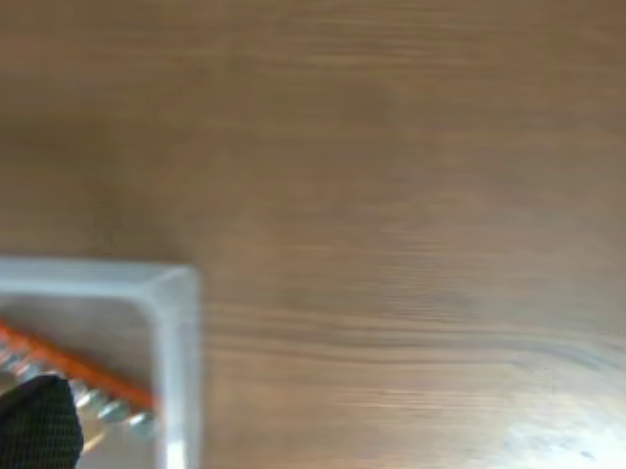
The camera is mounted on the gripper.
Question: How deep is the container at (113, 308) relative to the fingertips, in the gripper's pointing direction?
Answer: The container at (113, 308) is 0.236 metres ahead.

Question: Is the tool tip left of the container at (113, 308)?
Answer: no

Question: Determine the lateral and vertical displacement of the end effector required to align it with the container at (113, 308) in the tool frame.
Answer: It's 0.157 metres left and 0.156 metres down in the gripper's frame.

